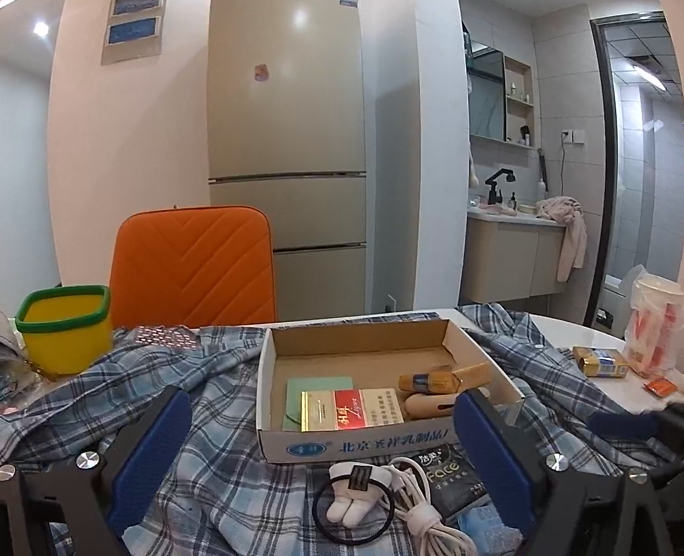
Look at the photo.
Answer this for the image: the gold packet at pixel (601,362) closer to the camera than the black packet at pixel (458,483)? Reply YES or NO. NO
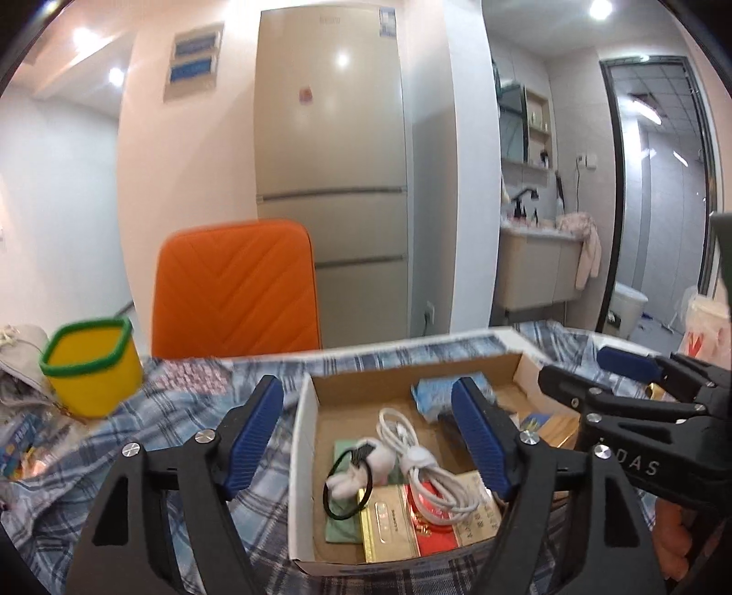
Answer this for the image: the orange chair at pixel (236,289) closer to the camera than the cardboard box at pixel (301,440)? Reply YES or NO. NO
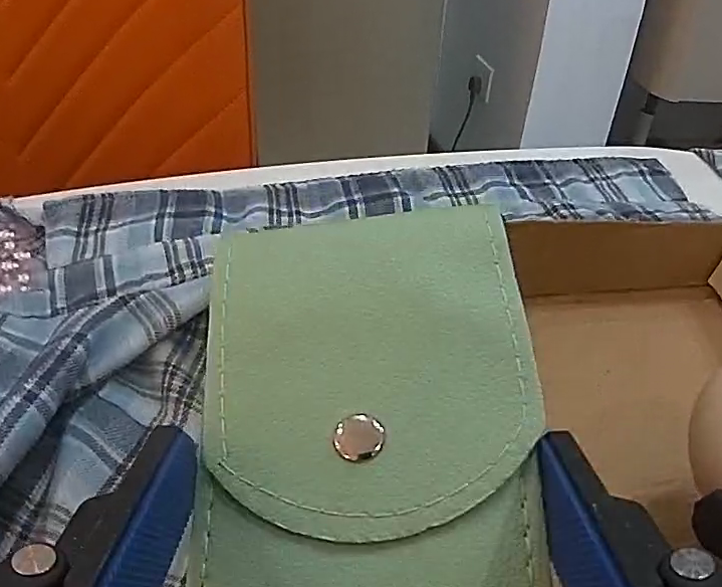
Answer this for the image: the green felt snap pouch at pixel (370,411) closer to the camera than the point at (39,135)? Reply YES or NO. YES
